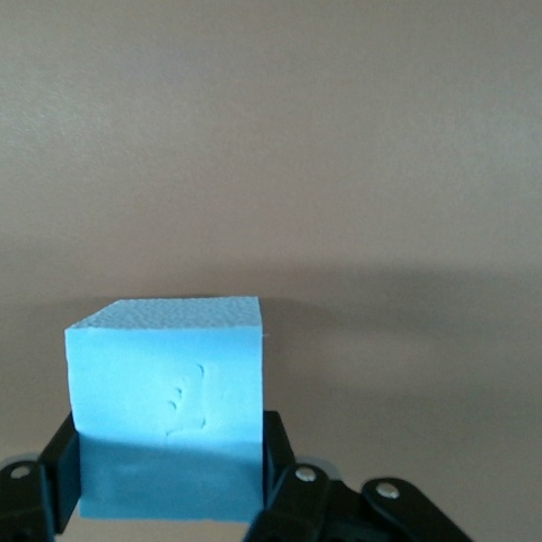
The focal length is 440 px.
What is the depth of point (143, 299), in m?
0.202
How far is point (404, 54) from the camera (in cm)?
18.7
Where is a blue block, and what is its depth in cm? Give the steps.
Pixel: (165, 372)
Edge pixels: (72, 411), (262, 408)
Apparent span = sqrt((262 - 72)^2 + (411 - 408)^2) = 190 px
Real span ≈ 5.8 cm
Distance from the camera = focal length * real span / apparent span = 440 * 5.8 / 190 = 13.4 cm
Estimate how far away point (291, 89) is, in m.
0.192
